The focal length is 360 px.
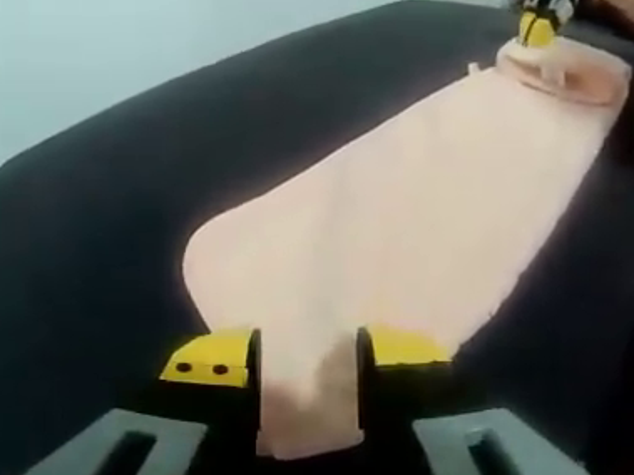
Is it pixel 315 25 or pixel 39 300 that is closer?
pixel 39 300

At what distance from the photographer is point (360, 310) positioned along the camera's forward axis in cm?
17.0

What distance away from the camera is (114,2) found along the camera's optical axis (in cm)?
42.0

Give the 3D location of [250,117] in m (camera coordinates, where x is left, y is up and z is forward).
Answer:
(0.071, 0.126, 0.356)

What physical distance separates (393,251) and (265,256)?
0.241 feet

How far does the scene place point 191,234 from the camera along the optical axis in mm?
233

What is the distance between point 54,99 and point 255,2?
1.406 ft

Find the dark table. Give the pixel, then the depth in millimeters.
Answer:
(79, 258), 231 millimeters

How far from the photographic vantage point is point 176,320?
0.183 metres

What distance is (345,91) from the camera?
0.364 metres

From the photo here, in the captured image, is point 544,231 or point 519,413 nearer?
point 519,413

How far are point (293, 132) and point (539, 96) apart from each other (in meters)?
0.251

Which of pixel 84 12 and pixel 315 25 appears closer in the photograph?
pixel 84 12

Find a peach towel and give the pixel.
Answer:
(414, 224)

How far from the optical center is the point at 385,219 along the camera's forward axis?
0.210 metres

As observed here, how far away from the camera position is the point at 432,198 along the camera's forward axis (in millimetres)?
215

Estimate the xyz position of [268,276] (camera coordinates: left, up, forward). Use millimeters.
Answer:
(26, -22, 194)

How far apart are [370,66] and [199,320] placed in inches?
14.69

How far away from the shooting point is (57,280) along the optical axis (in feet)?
0.711
